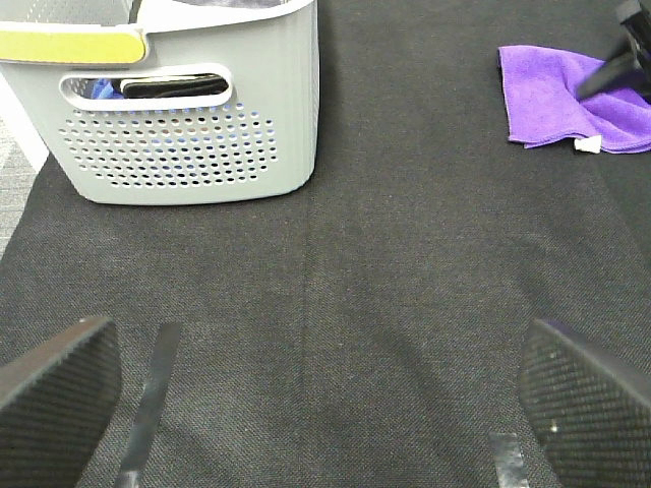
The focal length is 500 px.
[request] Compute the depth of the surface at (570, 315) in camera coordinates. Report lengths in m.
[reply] approx. 0.383 m
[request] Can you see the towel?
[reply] yes
